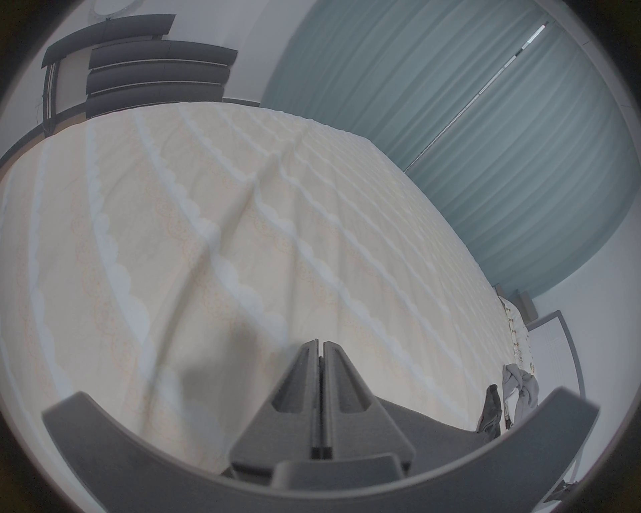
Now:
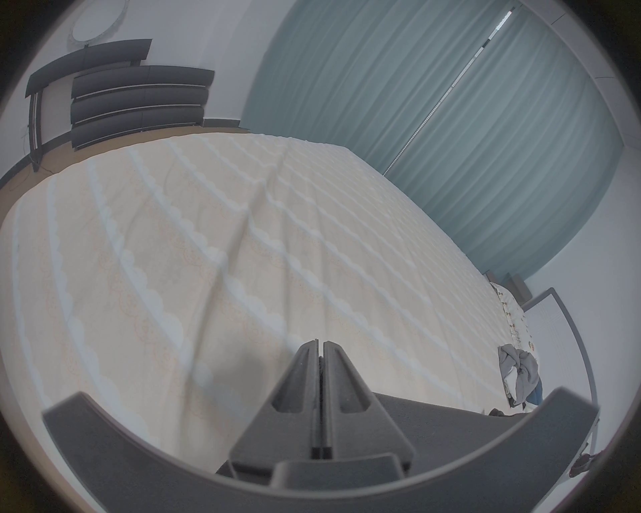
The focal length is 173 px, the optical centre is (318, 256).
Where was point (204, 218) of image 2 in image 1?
[201, 185]
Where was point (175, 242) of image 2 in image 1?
[160, 209]
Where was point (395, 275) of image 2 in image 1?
[416, 278]
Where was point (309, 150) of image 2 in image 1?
[330, 134]
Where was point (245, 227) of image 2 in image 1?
[250, 200]
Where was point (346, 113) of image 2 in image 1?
[370, 105]
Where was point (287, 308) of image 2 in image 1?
[290, 307]
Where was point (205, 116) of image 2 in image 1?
[225, 96]
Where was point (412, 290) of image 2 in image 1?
[432, 297]
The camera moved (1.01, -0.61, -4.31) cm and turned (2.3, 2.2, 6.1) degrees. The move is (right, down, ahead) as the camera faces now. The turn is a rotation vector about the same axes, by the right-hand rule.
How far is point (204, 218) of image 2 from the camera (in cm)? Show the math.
Same point in image 1: (201, 185)
Lens distortion: too large to triangulate
Estimated depth ≈ 19.0 cm
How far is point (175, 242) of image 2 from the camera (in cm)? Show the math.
Same point in image 1: (160, 209)
Lens distortion: too large to triangulate
Estimated depth ≈ 15.2 cm
